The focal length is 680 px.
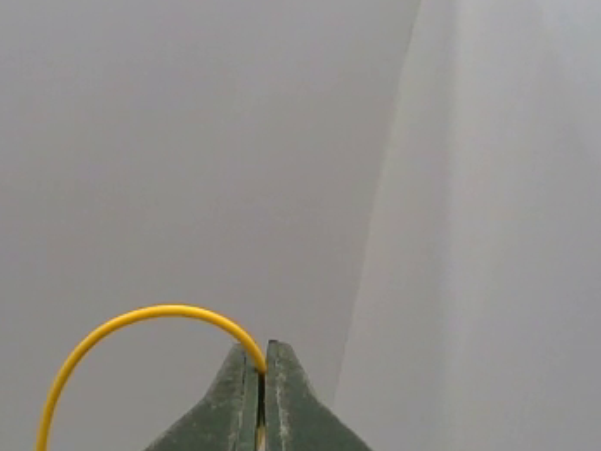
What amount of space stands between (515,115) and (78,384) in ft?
1.582

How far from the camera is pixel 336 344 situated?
797 millimetres

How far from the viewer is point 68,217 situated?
62.2 cm

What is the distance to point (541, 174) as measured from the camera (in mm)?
509

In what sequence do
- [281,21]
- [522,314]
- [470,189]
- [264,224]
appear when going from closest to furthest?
[522,314]
[470,189]
[281,21]
[264,224]

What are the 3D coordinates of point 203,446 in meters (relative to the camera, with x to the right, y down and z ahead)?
(-0.013, 0.029, 0.086)

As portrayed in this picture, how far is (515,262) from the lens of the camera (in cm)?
52.7

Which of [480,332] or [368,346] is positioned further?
[368,346]

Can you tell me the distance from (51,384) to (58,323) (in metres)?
0.067

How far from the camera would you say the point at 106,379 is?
686 millimetres

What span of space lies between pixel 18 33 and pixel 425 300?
1.407ft

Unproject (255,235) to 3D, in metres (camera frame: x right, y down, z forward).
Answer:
(-0.047, 0.011, 0.709)

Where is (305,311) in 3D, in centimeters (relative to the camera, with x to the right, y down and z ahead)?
(0.5, 9.7, 76.4)

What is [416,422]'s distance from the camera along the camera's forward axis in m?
0.645

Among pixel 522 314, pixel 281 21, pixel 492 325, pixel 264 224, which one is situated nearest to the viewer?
pixel 522 314

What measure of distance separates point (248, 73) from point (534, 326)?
1.131 ft

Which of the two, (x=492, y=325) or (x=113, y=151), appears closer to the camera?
(x=492, y=325)

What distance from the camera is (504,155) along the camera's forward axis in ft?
1.814

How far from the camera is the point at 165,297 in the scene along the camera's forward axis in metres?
0.687

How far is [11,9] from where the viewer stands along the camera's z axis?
55.4cm

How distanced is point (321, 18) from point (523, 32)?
0.202 metres

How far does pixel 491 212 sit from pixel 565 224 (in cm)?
8.8
